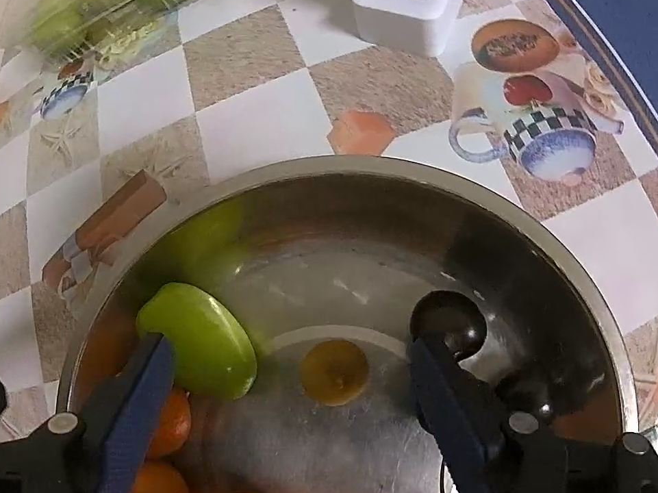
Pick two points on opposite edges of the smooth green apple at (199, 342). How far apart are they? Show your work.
Actual span ~ 5.4 cm
Opposite edges: (159, 288), (240, 397)
Span in pixels = sqrt((240 - 159)**2 + (397 - 288)**2) = 136 px
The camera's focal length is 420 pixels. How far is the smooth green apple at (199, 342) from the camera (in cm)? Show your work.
Distance = focal length * actual span / span in pixels = 420 * 5.4 / 136 = 16.7 cm
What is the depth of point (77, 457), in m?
0.066
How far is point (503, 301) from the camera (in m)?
0.148
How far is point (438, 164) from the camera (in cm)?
17.9
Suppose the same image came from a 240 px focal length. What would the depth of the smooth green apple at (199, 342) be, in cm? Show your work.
Distance = focal length * actual span / span in pixels = 240 * 5.4 / 136 = 9.5 cm
